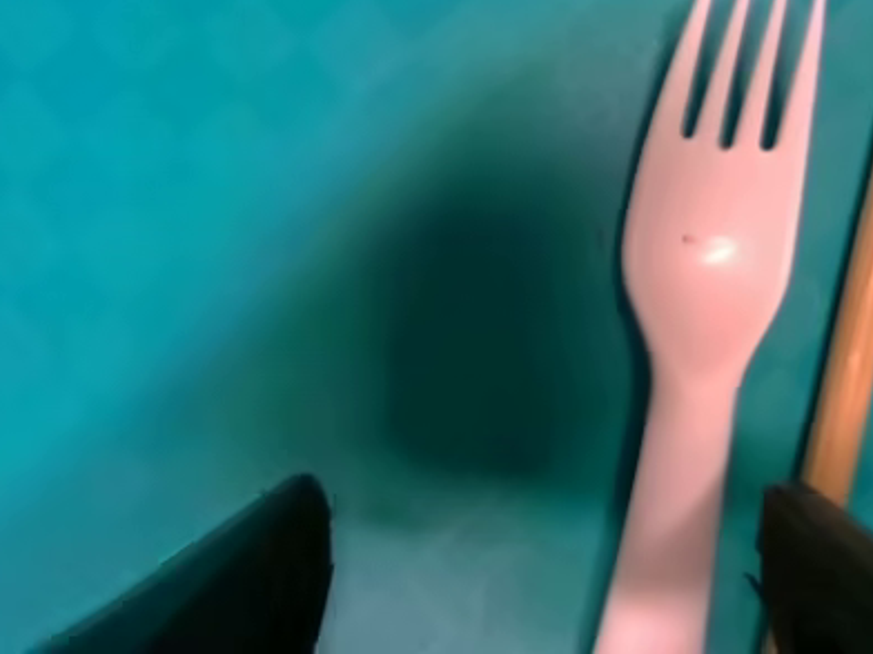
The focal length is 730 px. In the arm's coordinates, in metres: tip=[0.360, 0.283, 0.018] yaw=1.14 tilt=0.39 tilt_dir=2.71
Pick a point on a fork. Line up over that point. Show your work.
Fork: pixel (715, 254)
Spot straight below the gripper: (543, 464)
Offset right in the picture: about 0.025 m
Offset up in the picture: about 0.034 m
Picture right, in the arm's axes = (cos(yaw), sin(yaw)) = (cos(1.14), sin(1.14)) = (0.418, 0.909)
Picture up, in the arm's axes = (-sin(yaw), cos(yaw)) = (-0.909, 0.418)
Move = offset right * picture right + offset up * picture up = 0.025 * (0.418, 0.909) + 0.034 * (-0.909, 0.418) = (-0.020, 0.037) m
Goal = tip + move = (0.360, 0.283) + (-0.020, 0.037) = (0.340, 0.320) m
Length of the move = sqrt((-0.020)^2 + 0.037^2) = 0.042 m
Already lined up (within 0.02 m)? 0.042 >= 0.02, so no
